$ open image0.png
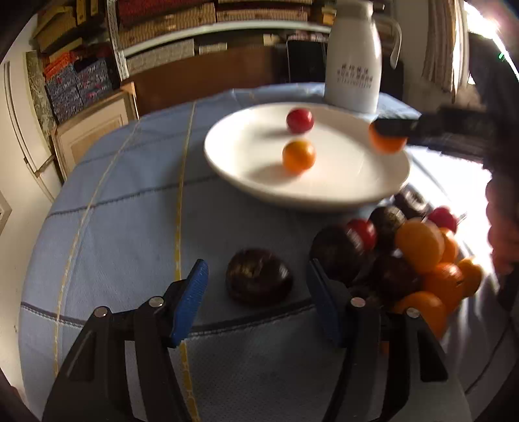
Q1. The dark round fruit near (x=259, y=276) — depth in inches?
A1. ~4.8 in

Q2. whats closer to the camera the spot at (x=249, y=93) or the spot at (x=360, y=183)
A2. The spot at (x=360, y=183)

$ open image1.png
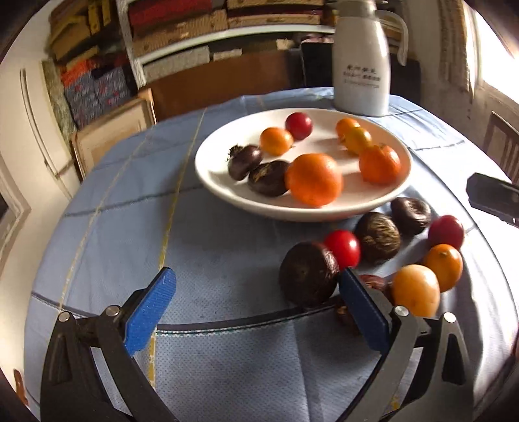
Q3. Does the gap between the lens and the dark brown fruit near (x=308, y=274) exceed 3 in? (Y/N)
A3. Y

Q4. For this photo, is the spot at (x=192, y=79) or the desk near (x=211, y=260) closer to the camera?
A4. The desk near (x=211, y=260)

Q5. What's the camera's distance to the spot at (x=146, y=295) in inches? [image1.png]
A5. ~3.0 in

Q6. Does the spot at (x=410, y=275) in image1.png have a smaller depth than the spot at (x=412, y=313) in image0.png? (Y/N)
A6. N

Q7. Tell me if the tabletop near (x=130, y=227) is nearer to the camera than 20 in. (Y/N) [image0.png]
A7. Y

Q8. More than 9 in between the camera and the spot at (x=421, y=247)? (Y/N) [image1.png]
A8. N

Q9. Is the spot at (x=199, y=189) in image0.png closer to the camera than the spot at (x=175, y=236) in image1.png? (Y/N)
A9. N

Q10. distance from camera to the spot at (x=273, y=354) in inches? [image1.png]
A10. ~4.1 in

